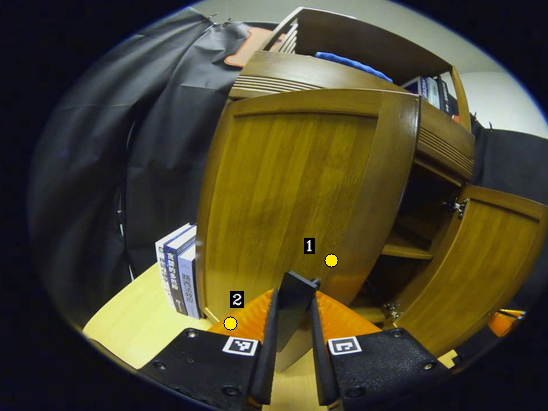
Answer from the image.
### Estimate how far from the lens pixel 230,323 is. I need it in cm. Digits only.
8.3

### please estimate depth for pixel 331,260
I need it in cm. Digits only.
13.5

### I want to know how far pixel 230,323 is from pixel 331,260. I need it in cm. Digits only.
9.3

